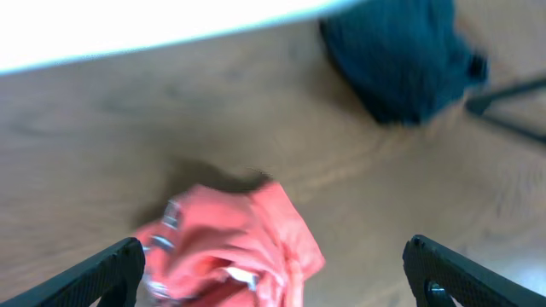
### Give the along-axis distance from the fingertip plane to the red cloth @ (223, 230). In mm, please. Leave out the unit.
141

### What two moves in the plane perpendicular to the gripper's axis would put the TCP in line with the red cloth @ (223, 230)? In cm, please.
5.1 left / 11.6 down

